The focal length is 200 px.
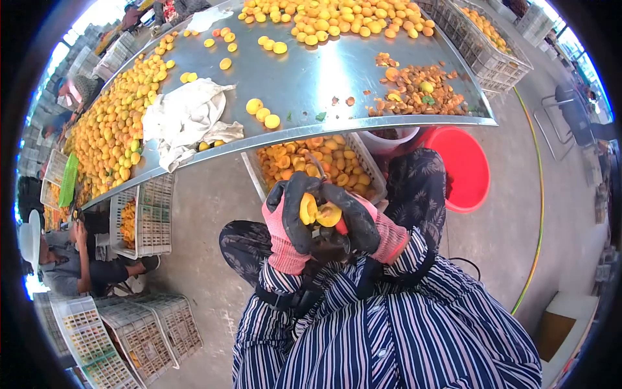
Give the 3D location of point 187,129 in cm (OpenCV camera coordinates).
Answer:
(-36.8, -20.0, 43.8)

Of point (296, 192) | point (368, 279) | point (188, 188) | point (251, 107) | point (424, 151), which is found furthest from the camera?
point (188, 188)

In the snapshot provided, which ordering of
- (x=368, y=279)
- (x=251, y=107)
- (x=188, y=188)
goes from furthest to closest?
(x=188, y=188), (x=251, y=107), (x=368, y=279)

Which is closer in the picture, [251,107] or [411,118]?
[411,118]

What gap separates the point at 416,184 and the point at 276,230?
31.1cm

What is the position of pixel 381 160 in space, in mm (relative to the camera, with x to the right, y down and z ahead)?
(255, -172, 793)

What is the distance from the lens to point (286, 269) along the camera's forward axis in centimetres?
27.1

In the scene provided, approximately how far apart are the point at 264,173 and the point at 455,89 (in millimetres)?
750

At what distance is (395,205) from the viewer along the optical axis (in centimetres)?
44.6

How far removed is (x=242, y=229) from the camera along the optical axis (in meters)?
0.457

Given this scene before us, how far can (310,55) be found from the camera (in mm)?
518

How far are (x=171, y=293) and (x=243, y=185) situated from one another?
2.587 feet

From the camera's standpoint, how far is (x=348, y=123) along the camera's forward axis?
431 millimetres

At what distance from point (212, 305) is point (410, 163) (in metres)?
1.083

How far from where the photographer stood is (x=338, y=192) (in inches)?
11.26

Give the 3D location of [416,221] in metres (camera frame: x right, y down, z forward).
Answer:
(0.210, 0.043, 0.397)

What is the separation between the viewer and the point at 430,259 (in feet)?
0.878

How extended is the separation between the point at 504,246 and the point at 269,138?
4.408 ft

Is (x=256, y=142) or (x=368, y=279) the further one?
(x=256, y=142)

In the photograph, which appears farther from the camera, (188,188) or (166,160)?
(188,188)

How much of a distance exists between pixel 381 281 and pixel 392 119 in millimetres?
350

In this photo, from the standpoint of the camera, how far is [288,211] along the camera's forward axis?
254mm

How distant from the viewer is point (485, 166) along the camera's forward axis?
21.52 inches
